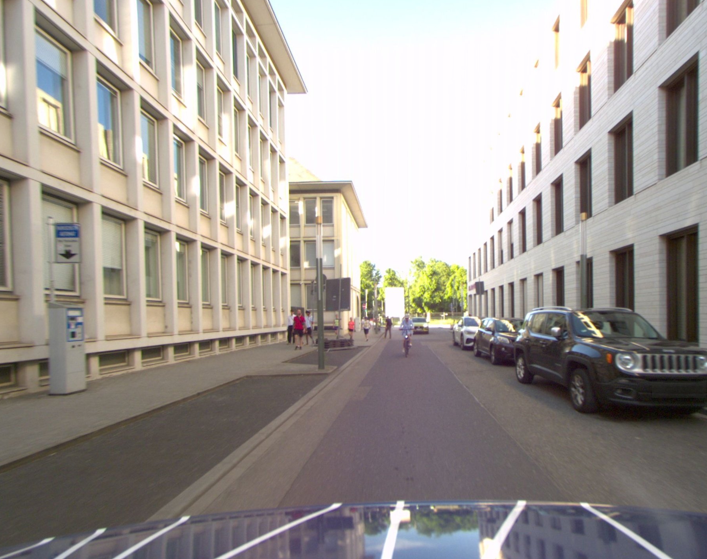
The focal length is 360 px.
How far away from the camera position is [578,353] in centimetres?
518

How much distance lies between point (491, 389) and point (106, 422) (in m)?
7.07

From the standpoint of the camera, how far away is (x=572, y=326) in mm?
5722

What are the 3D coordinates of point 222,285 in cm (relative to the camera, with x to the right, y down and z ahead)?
(-493, 31, 1486)

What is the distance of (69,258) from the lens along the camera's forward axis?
7249 mm

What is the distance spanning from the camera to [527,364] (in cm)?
693

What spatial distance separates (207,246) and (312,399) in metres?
7.85

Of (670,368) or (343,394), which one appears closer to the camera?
(670,368)

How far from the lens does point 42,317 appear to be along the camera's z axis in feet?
25.3

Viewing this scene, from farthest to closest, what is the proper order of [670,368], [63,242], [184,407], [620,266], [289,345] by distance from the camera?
[289,345] → [620,266] → [63,242] → [184,407] → [670,368]

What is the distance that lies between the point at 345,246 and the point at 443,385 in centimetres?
2271

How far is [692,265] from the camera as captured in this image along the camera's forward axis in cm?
813

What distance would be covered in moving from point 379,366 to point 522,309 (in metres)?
12.6

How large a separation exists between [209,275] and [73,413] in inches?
301

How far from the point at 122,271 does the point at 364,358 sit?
881 cm

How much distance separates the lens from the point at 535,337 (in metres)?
6.94

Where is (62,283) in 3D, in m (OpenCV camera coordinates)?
(-5.88, 0.15, 8.33)

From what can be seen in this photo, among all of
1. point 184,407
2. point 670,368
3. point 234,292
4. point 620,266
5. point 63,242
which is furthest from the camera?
point 234,292

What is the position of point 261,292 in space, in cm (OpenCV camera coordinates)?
(-412, 71, 1757)

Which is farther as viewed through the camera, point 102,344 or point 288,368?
point 288,368

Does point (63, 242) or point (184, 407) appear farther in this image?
point (63, 242)

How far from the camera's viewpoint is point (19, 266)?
24.0ft

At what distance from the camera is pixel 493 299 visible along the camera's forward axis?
2769 centimetres
